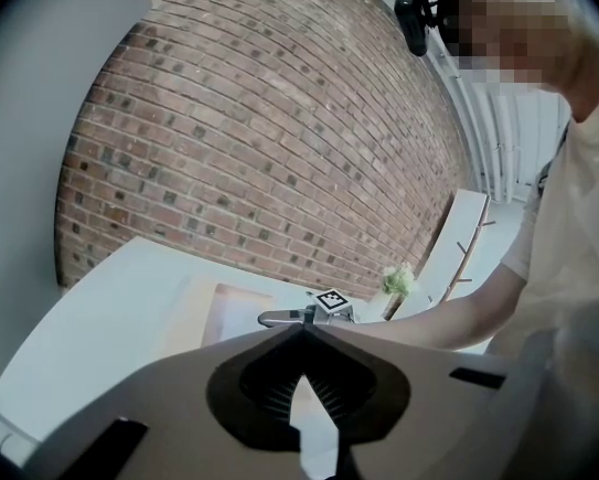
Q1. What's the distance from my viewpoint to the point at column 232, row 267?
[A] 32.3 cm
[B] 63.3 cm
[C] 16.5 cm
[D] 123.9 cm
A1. B

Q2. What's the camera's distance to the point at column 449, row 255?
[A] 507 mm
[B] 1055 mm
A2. B

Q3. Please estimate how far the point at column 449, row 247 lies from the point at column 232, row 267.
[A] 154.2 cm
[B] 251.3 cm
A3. A

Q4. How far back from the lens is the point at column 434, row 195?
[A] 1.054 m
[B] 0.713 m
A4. A

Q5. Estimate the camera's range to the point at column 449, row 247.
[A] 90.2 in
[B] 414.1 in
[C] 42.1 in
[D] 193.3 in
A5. C

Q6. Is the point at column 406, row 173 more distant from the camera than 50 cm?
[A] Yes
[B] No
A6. A

